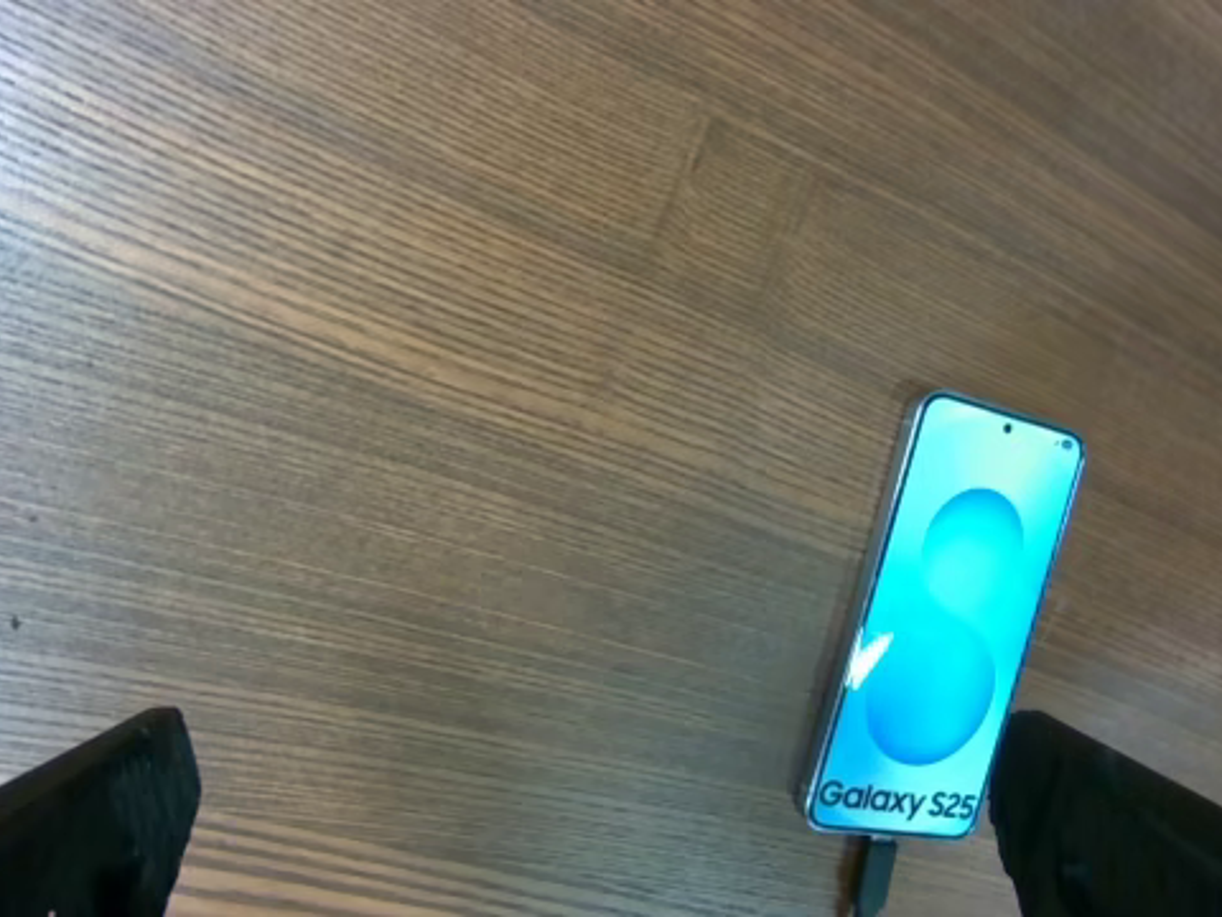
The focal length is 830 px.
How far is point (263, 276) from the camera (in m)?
0.200
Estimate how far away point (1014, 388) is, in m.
0.276
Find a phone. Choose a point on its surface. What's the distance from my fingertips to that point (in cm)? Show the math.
Where the fingertips would meet: pixel (596, 753), depth ≈ 9.5 cm
Phone: pixel (991, 467), depth ≈ 26.6 cm
Ahead = object depth - fingertip depth = 26.6 - 9.5 = 17.1 cm
Right of the fingertips ≈ 12.6 cm
Down from the fingertips ≈ -3.2 cm
Straight-line distance = √(ahead² + right² + down²) = √(17.1² + 12.6² + (-3.2)²) = 21.5 cm
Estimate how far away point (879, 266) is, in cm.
25.3
